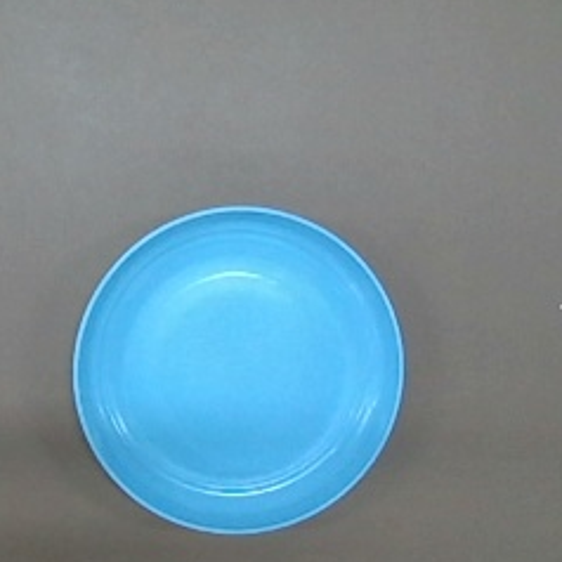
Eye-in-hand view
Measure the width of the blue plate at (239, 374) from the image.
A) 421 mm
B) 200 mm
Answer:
B
